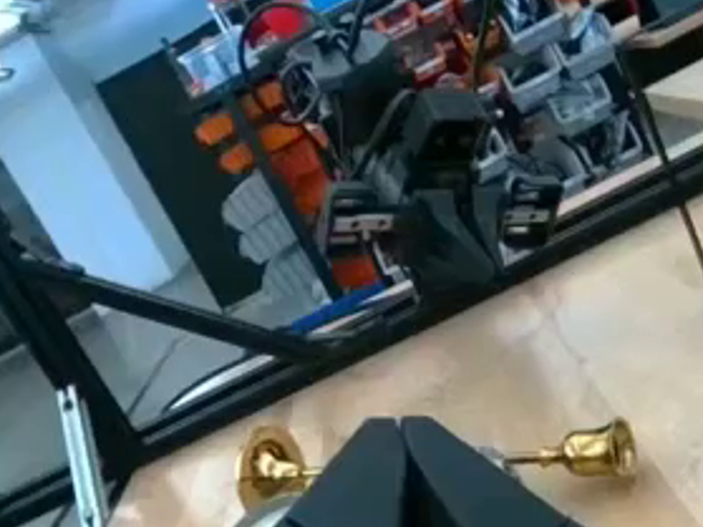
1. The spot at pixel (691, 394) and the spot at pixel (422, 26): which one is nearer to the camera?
the spot at pixel (691, 394)
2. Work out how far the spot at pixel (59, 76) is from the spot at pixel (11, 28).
approx. 39cm
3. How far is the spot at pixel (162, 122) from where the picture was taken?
approx. 465cm
